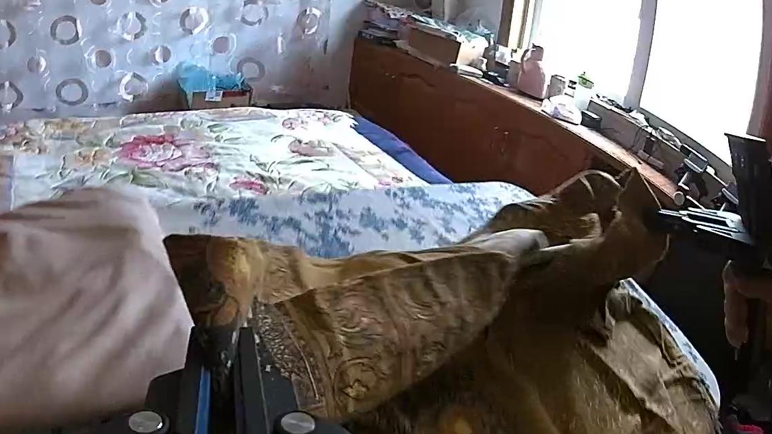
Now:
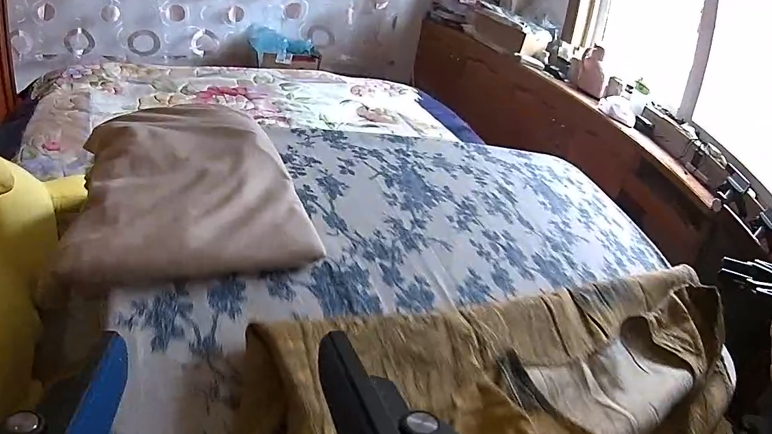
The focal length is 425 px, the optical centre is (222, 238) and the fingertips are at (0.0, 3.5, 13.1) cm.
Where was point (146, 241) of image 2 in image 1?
[13, 391]
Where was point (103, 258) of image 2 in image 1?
out of view
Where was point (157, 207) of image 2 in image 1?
[26, 343]
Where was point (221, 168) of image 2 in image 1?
[98, 284]
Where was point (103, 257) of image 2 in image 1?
out of view
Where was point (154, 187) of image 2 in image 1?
[26, 315]
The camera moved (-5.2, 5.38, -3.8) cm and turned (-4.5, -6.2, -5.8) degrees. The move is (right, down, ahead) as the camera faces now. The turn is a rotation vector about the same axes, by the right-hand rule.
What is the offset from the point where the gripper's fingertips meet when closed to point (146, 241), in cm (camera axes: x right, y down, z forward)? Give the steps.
In image 1: (13, 391)
Lens distortion: too large to triangulate
Depth by eye ≈ 25.7 cm
Right of the camera = (x − centre x) × depth / focal length = (146 − 222) × 25.7 / 425 = -4.6 cm
Down from the camera = (y − centre y) × depth / focal length = (241 − 238) × 25.7 / 425 = 0.2 cm
From the fingertips = (right, down, depth) − fingertips = (-4.6, 0.2, 25.7) − (0.0, 3.5, 13.1) = (-4.6, -3.3, 12.6) cm
Between the fingers? no
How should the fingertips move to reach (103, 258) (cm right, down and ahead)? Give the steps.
In image 1: out of view, so can't triangulate
Depth by eye ≈ 24.7 cm
Right of the camera ≈ -7.1 cm
Down from the camera ≈ 1.2 cm
From the fingertips = (right, down, depth) − fingertips = (-7.1, 1.2, 24.7) − (0.0, 3.5, 13.1) = (-7.1, -2.3, 11.6) cm
Between the fingers? no
